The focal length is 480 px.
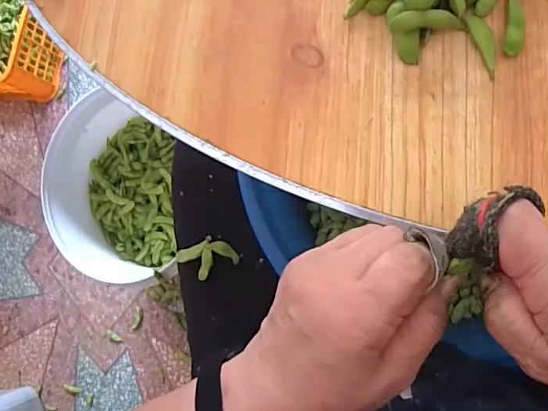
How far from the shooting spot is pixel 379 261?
0.654 feet

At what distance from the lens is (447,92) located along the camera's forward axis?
251 mm

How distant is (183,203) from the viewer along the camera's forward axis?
0.474 m

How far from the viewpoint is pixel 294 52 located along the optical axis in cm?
26.6

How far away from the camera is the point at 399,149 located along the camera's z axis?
0.834 feet

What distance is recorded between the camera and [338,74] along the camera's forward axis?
0.261 metres

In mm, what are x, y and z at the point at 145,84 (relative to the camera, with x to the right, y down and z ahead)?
(-81, -72, 280)

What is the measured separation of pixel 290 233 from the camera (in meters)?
0.392

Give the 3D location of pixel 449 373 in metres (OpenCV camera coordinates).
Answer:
(0.120, 0.119, 0.308)

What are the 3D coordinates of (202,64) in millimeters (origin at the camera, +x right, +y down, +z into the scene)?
(-45, -82, 275)

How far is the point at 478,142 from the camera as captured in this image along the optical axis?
0.247 m

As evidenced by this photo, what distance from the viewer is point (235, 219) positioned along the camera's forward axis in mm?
439
